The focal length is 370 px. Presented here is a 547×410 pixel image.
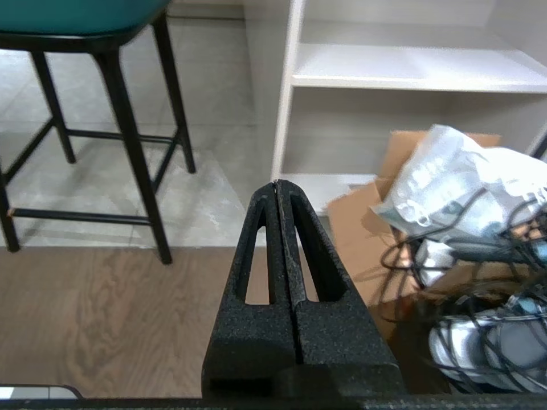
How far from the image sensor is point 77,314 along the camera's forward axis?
792mm

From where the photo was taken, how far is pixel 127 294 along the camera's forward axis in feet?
2.753

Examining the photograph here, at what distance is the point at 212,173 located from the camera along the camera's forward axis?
46.74 inches

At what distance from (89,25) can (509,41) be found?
929mm

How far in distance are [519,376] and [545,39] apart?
0.723m

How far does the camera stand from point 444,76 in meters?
0.741

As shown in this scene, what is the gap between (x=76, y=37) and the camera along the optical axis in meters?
0.541

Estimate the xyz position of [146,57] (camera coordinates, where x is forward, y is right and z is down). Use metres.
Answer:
(1.808, -0.643, -0.745)

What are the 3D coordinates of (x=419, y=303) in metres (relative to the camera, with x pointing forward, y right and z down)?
(0.621, 0.238, 0.162)

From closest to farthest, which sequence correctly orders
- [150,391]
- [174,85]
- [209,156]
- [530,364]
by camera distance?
[530,364]
[150,391]
[174,85]
[209,156]

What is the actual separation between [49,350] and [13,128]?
933 mm

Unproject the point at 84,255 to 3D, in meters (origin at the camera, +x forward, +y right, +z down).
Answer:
(0.908, -0.487, 0.130)

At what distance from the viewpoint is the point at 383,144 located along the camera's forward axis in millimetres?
1170

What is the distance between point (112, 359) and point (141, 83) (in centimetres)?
125.8

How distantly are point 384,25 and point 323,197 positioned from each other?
17.82 inches

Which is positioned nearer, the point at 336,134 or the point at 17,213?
the point at 17,213

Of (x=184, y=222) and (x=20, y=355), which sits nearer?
(x=20, y=355)

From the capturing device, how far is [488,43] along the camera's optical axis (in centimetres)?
89.5

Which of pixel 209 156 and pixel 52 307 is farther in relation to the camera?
pixel 209 156

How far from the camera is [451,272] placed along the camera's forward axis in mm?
575

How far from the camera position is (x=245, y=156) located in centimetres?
126.7

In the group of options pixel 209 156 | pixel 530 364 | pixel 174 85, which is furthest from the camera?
pixel 209 156

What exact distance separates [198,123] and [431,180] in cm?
99.9
